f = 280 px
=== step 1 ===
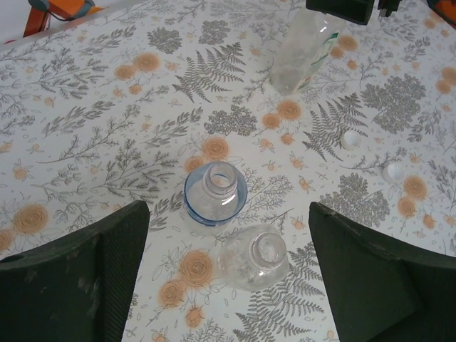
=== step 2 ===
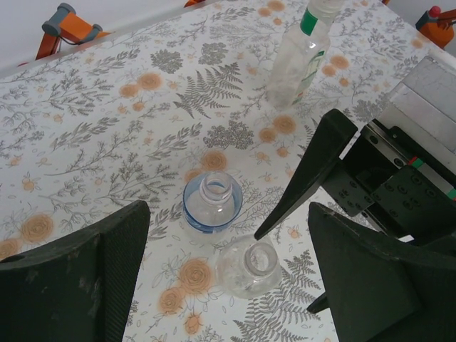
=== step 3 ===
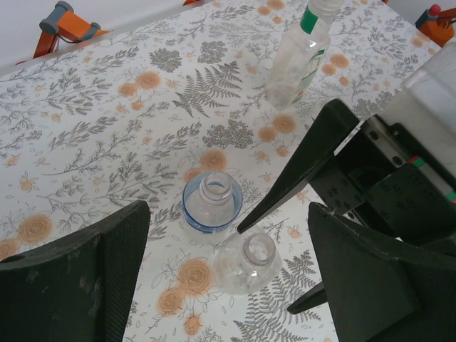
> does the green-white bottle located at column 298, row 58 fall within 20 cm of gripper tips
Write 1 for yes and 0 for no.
0
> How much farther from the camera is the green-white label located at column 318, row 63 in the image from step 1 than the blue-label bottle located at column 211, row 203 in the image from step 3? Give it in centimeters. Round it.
15 cm
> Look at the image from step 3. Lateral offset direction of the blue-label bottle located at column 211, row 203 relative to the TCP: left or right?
left
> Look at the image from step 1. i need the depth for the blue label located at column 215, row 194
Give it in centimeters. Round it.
roughly 25 cm
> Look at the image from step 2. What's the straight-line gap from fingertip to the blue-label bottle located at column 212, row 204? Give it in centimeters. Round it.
roughly 12 cm
